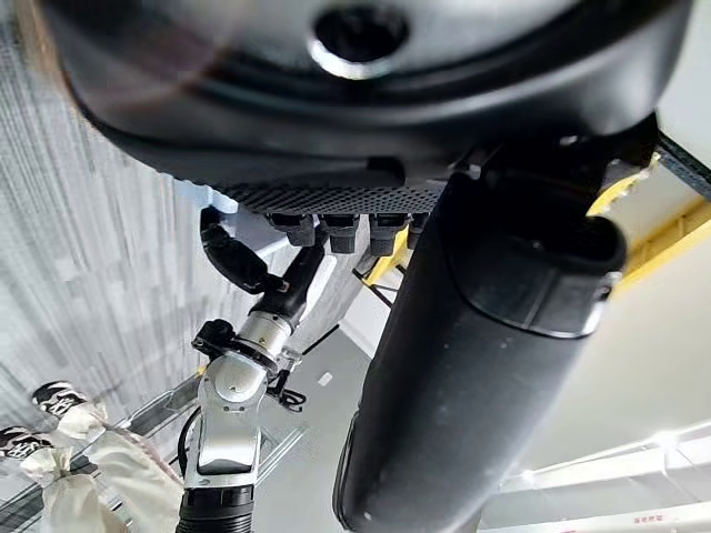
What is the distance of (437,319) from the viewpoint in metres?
0.065

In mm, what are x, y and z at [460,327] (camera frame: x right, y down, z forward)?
(17, 9, 63)

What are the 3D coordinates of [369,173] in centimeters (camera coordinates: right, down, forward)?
(0.0, -2.2, 6.9)

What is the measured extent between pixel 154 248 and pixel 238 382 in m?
0.817

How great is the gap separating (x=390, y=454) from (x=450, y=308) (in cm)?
4.5

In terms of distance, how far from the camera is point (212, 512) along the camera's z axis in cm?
32.2

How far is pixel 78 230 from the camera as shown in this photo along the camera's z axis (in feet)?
2.514

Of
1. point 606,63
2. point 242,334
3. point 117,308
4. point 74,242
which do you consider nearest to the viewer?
point 606,63

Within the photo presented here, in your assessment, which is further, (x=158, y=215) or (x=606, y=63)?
(x=158, y=215)

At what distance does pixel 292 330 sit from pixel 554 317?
1.137 ft

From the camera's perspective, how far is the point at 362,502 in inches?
3.83

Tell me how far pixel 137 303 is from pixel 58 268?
272mm

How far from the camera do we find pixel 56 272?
78.8 cm

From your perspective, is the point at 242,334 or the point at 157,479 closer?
the point at 242,334

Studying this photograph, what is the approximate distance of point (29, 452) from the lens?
985 mm

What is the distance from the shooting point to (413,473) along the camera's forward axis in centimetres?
8.4

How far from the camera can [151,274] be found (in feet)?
3.324

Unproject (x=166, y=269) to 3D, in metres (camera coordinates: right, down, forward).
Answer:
(-0.637, -0.032, 1.044)

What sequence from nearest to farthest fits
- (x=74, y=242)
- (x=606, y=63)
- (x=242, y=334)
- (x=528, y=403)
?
(x=606, y=63) < (x=528, y=403) < (x=242, y=334) < (x=74, y=242)

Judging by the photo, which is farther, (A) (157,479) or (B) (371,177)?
(A) (157,479)

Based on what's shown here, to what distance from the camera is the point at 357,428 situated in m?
0.096

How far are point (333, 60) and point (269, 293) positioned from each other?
0.343 meters

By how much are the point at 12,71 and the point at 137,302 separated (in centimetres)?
69.6
